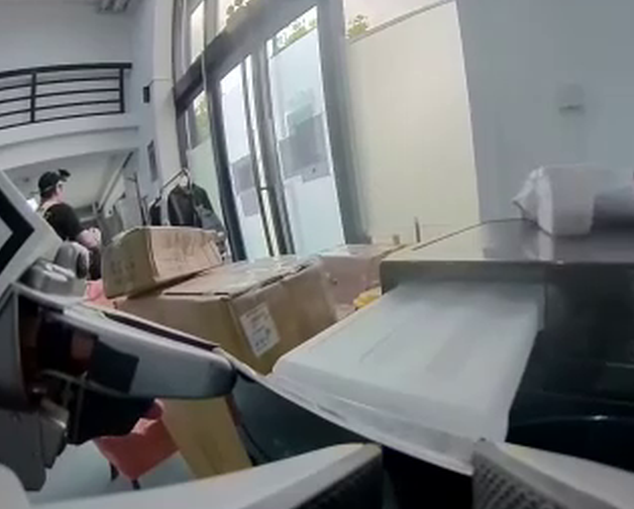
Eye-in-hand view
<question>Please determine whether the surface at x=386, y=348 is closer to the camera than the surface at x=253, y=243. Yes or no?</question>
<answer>yes</answer>
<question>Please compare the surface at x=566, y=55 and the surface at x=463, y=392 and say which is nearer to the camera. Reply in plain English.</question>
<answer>It looks like the surface at x=463, y=392 is nearer.</answer>
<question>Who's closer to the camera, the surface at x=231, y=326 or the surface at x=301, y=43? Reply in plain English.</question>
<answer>That's the surface at x=231, y=326.</answer>
